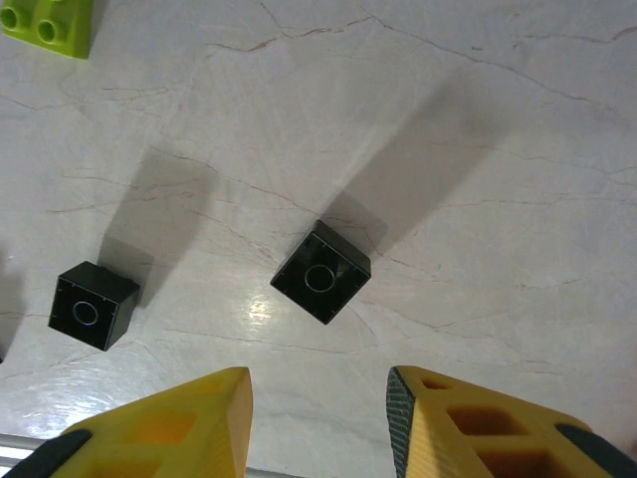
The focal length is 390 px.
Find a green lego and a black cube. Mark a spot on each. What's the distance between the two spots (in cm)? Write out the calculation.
Green lego: at (56, 25), depth ≈ 15.5 cm
Black cube: at (94, 303), depth ≈ 18.6 cm
Offset in the image plane ≈ 11.6 cm
Depth offset = 18.6 − 15.5 = 3.1 cm
Total distance = √(offset in the image plane² + depth offset²) = √(11.6² + 3.1²) = 12.0 cm
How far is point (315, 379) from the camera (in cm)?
21.2
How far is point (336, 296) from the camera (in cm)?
16.9
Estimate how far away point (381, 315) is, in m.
0.195
